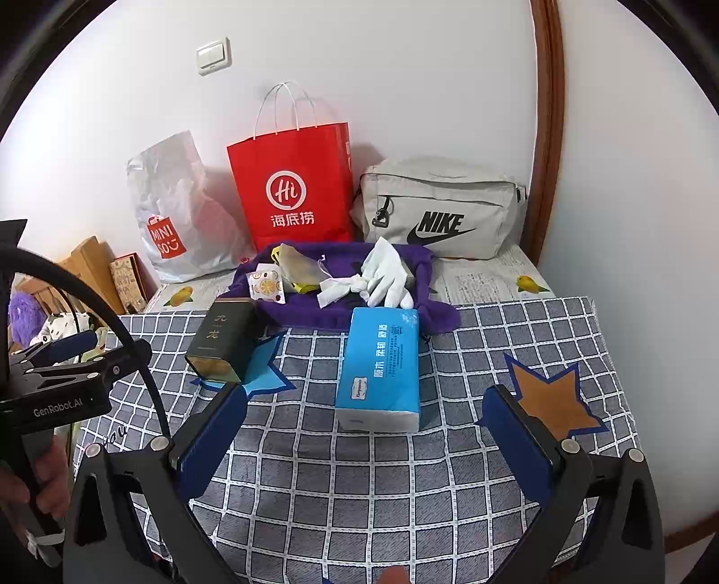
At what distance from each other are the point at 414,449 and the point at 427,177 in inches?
18.96

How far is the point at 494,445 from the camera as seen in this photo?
0.258m

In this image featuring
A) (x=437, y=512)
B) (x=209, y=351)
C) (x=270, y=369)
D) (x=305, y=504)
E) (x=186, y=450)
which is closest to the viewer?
(x=186, y=450)

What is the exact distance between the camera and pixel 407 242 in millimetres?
546

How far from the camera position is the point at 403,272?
420 mm

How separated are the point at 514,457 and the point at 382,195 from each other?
52.7 cm

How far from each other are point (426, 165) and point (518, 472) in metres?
0.576

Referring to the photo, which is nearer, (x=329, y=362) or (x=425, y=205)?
(x=329, y=362)

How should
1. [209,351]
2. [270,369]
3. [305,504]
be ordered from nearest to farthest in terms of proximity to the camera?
[305,504] < [209,351] < [270,369]

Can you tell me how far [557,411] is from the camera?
278mm

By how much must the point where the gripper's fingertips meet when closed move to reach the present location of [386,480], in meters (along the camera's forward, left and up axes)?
(0.124, -0.021, -0.151)

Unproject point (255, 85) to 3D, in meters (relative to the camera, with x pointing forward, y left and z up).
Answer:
(0.453, 0.256, 0.514)

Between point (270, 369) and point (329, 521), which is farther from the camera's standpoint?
point (270, 369)

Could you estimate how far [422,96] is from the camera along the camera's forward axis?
0.490 m

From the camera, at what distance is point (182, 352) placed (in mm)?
398

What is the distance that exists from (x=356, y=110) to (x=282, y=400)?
60.2 cm

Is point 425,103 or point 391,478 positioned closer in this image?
point 391,478

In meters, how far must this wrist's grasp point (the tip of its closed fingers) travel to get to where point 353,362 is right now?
0.184

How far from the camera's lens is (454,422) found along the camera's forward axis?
29.4 cm

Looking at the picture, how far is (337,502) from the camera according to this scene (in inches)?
9.37

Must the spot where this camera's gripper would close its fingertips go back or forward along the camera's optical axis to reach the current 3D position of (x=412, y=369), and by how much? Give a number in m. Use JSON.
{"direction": "forward", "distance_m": 0.168}

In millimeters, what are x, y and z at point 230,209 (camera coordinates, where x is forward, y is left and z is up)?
(654, 364, 262)

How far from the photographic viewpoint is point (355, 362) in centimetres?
31.1

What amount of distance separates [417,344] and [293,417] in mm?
177

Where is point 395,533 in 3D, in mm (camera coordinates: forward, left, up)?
(201, -29, -222)

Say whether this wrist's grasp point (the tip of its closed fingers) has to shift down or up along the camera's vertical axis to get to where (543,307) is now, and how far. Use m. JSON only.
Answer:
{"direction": "up", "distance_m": 0.034}

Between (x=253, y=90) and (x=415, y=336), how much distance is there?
642 millimetres
